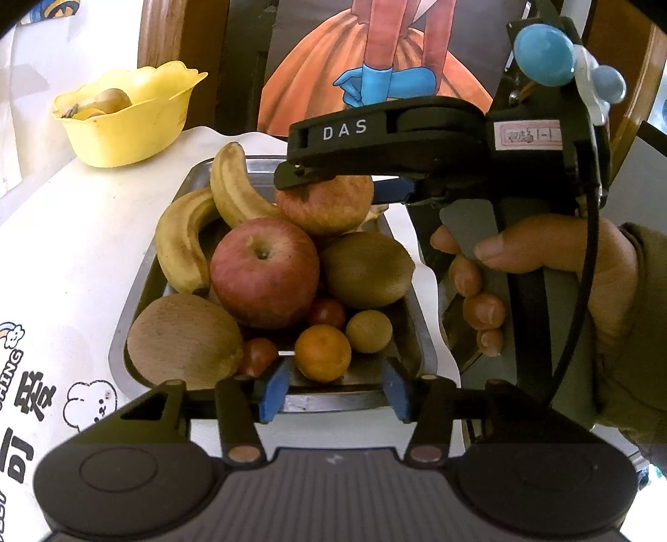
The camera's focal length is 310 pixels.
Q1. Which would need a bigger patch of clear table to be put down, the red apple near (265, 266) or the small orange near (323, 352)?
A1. the red apple

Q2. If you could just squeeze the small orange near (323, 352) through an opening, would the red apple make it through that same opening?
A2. no

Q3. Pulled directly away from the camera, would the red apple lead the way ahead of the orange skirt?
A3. no

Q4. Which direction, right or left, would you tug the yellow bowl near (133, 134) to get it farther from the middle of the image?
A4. left

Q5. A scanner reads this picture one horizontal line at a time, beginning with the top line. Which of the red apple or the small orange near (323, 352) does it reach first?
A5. the red apple

